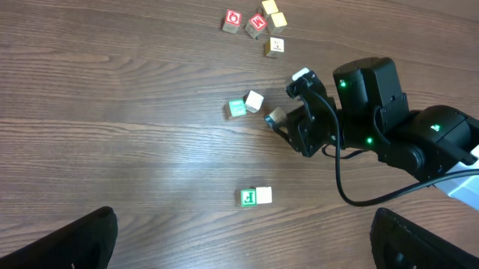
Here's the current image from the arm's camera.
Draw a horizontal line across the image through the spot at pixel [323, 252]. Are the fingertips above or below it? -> Above
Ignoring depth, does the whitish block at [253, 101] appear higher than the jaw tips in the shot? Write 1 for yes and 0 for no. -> 1
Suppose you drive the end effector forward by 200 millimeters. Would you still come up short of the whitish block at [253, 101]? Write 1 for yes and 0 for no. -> 1
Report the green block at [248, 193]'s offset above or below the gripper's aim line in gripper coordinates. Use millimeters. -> Down 221 millimeters
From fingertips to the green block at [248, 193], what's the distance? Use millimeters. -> About 358 millimeters
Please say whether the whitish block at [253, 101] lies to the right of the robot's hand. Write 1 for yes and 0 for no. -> 1
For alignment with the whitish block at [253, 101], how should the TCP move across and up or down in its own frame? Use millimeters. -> Right 25 millimeters and down 79 millimeters
